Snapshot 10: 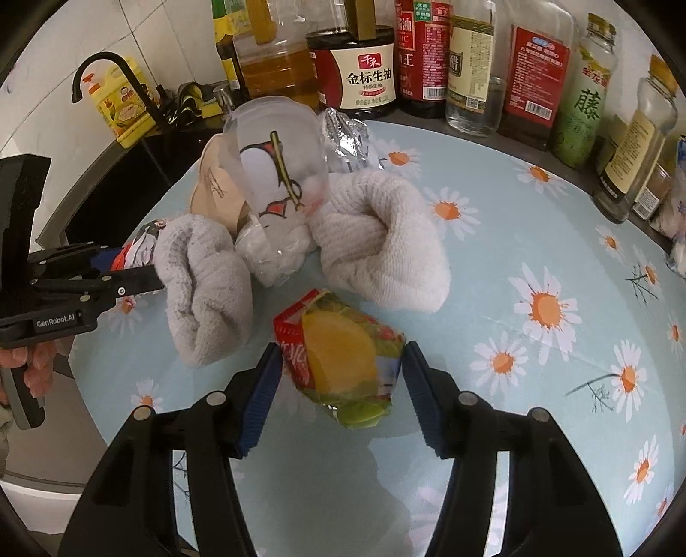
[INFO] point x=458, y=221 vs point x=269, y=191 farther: Point x=458, y=221.
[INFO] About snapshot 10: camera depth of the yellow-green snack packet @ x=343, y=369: 10 centimetres.
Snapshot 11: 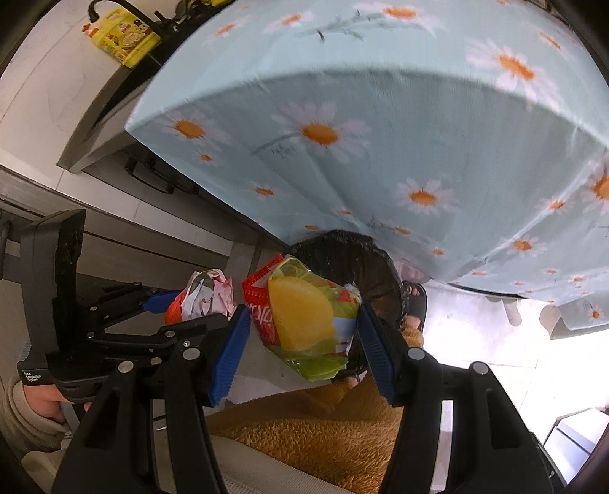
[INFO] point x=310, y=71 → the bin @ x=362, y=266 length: 39 centimetres.
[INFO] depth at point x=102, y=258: 53 centimetres.
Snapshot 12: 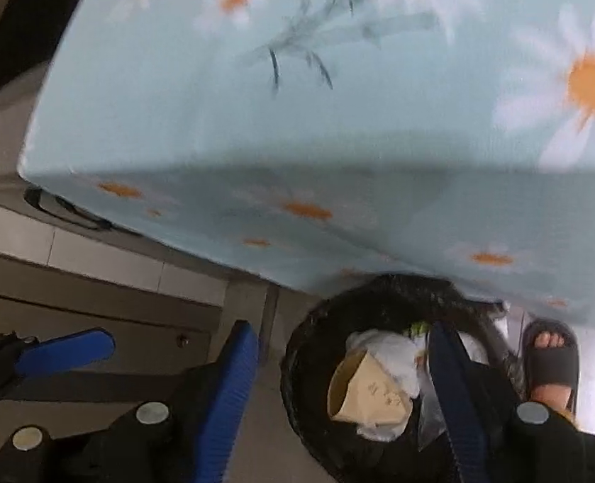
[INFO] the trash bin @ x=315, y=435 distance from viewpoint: 46 centimetres.
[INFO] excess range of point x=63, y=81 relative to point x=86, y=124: 3 centimetres.
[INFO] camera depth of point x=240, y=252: 37 centimetres.
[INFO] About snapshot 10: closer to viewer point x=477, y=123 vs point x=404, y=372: Point x=404, y=372.
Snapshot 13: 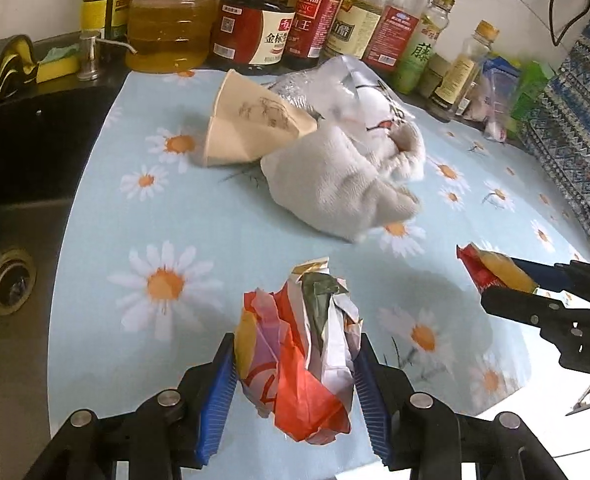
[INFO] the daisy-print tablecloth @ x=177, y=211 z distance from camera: 20 centimetres.
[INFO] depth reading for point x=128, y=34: 28 centimetres.
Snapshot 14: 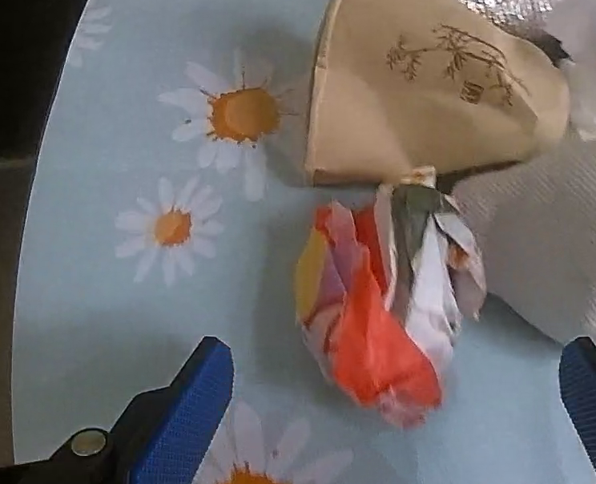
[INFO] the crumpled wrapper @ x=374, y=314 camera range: 11 centimetres.
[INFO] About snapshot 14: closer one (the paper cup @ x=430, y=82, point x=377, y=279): Point x=377, y=279.
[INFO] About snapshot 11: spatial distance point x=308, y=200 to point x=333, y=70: 20 centimetres.
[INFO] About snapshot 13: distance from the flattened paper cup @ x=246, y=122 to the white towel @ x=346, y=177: 9 centimetres.
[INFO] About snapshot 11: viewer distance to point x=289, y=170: 20 centimetres.
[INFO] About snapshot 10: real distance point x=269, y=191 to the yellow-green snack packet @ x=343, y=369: 8 centimetres.
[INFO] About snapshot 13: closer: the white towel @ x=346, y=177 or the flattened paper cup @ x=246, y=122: The white towel.
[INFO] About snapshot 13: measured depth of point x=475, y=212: 31 centimetres.
